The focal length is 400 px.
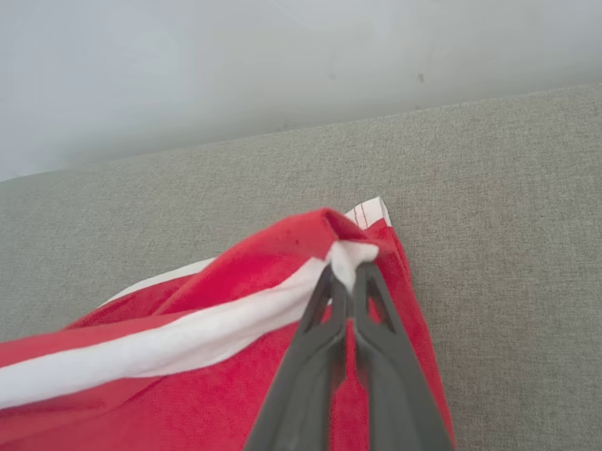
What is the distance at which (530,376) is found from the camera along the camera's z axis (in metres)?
0.15

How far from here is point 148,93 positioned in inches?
19.27

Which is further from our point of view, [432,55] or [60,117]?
[60,117]

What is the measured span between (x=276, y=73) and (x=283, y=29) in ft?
0.19

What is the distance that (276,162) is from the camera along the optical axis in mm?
291

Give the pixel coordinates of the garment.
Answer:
(131, 393)

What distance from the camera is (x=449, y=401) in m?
0.16

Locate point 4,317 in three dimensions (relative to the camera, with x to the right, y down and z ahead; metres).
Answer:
(-0.226, 0.071, 0.330)

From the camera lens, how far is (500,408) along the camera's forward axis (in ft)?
0.51

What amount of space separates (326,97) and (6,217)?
0.33m

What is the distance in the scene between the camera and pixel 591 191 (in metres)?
0.18

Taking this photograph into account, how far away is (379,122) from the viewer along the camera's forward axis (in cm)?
27.0

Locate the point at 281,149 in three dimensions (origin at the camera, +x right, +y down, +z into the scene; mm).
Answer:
(-14, -57, 300)

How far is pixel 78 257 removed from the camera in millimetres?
325

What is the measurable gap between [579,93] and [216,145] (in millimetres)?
265

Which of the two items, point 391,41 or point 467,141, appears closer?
point 467,141

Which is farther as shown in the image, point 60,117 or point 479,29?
point 60,117

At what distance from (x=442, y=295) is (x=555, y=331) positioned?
5.3 centimetres
